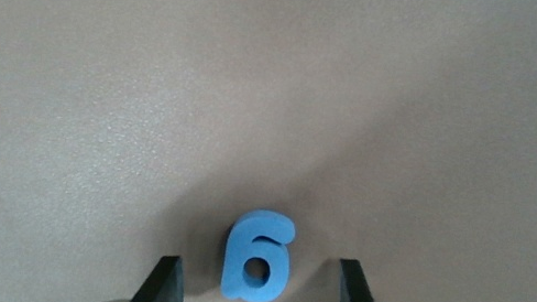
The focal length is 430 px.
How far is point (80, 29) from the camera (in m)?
0.15
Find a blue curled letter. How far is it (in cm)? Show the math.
Pixel: (259, 235)
Edges: (226, 251), (288, 260)
Apparent size = sqrt((288 - 226)**2 + (260 - 251)**2) = 63 px
Real size ~ 2.2 cm
Depth = focal length * real size / apparent size = 430 * 2.2 / 63 = 15.0 cm
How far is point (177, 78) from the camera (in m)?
0.15
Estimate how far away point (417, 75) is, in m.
0.15
